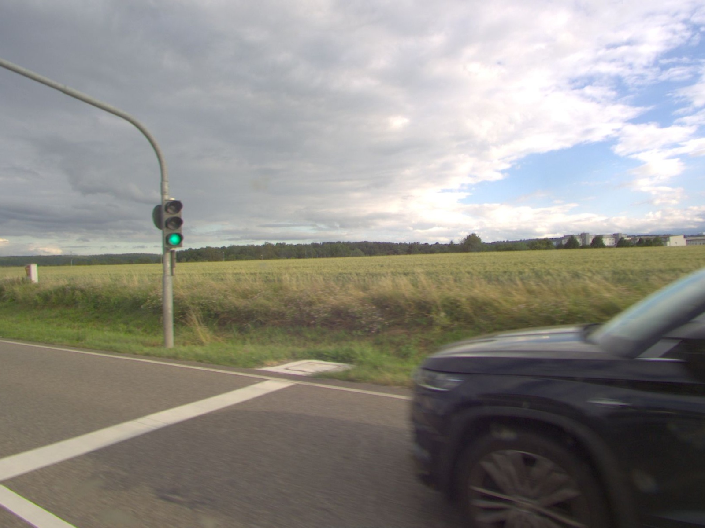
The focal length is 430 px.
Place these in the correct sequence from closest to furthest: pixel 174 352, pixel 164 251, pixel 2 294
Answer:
pixel 174 352 < pixel 164 251 < pixel 2 294

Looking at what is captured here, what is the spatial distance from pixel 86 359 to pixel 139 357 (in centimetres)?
103

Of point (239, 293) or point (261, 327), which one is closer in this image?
point (261, 327)

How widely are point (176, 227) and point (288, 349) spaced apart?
3.96 metres

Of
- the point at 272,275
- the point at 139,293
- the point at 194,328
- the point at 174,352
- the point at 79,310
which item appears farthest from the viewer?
the point at 272,275

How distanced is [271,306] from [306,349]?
4.18 meters

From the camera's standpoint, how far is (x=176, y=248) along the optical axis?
35.2 feet

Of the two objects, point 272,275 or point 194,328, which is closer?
point 194,328

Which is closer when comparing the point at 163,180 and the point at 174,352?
the point at 174,352

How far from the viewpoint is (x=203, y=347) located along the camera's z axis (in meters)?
10.1

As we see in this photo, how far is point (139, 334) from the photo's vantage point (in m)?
13.0

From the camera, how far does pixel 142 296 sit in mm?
16918

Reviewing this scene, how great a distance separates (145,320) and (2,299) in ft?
50.3

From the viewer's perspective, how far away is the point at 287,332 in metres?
12.1

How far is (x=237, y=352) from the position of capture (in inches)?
348

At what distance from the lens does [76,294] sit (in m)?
20.1

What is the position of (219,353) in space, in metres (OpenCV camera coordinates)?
(-2.65, 1.71, 8.66)

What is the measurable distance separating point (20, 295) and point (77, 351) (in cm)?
1813

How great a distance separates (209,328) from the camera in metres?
13.9

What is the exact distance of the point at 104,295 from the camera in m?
18.9

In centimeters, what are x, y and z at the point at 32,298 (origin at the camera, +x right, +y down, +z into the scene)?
(-1636, 169, 2252)

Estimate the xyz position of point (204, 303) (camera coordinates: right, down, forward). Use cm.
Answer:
(-500, 130, 1466)

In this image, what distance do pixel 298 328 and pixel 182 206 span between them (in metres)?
4.28
